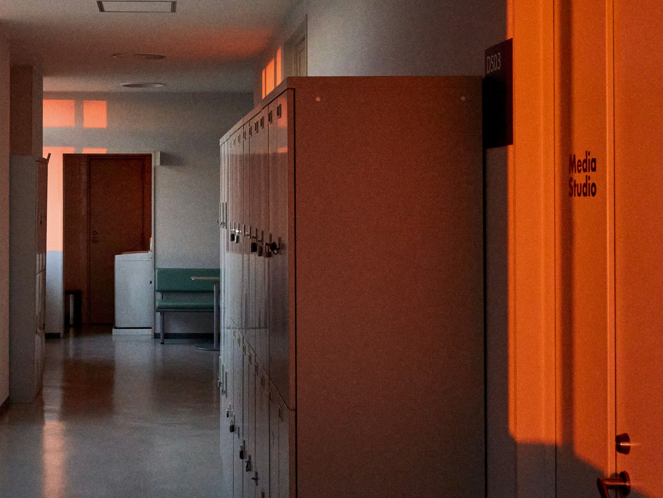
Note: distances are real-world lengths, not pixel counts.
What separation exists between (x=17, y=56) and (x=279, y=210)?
22.7 feet

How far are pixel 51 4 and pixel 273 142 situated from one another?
13.8ft

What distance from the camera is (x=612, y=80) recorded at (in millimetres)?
2747

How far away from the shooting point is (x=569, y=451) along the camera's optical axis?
305cm

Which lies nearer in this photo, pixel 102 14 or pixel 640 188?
pixel 640 188

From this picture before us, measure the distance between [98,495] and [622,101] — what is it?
455 centimetres

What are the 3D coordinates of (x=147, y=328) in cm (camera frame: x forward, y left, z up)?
(1417, 276, -119)

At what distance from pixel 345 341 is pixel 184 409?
576 cm

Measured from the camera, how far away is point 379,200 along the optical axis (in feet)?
10.9

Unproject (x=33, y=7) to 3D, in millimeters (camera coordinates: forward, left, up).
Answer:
(7159, 2333, 1902)

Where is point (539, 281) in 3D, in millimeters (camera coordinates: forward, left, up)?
(3137, -625, -94)

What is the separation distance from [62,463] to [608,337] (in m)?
4.98

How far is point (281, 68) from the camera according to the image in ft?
28.0

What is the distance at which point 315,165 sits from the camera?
329 centimetres

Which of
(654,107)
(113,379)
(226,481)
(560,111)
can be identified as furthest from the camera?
(113,379)

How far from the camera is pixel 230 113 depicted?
13.6m

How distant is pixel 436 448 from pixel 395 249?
680 millimetres

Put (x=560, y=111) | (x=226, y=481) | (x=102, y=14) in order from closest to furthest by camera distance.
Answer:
(x=560, y=111) < (x=226, y=481) < (x=102, y=14)

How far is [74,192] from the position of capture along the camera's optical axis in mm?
14210

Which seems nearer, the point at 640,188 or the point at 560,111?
the point at 640,188

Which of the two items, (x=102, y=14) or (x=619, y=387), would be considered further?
(x=102, y=14)

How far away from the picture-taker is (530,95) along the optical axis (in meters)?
3.11

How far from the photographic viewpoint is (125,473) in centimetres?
663
